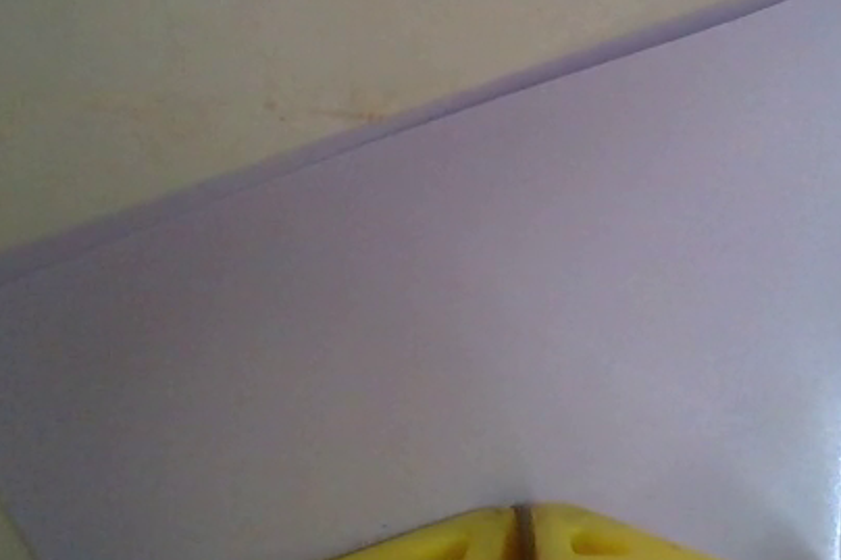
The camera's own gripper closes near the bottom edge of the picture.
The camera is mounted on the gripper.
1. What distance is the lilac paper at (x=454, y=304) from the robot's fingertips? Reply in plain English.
The separation between the fingertips and the lilac paper at (x=454, y=304) measures 3.2 centimeters.
